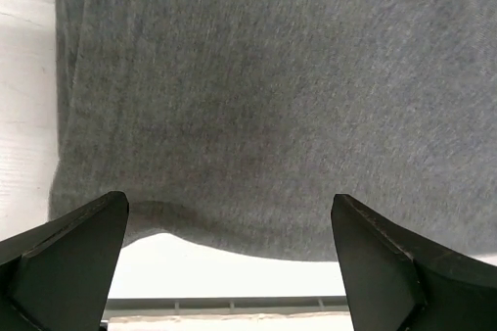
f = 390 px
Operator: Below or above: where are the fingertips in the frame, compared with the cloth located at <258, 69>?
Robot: below
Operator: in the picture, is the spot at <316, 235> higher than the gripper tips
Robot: no
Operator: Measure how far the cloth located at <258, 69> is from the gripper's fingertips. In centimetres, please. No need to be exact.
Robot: 7 centimetres
